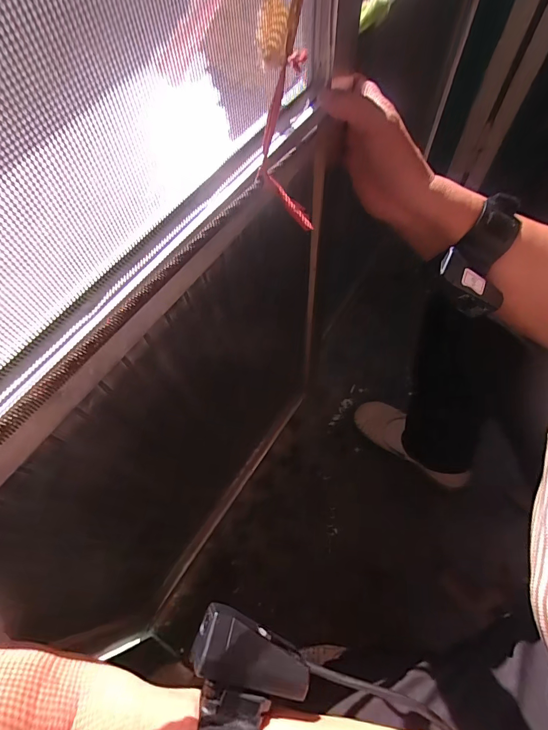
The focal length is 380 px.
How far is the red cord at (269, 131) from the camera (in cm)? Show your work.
Opposite edges: (297, 51), (303, 230)
Physical size: about 11.3 cm
Size in pixels = sqrt((303 - 297)^2 + (230 - 51)^2) = 179 px
Distance = focal length * physical size / size in pixels = 380 * 11.3 / 179 = 24.0 cm
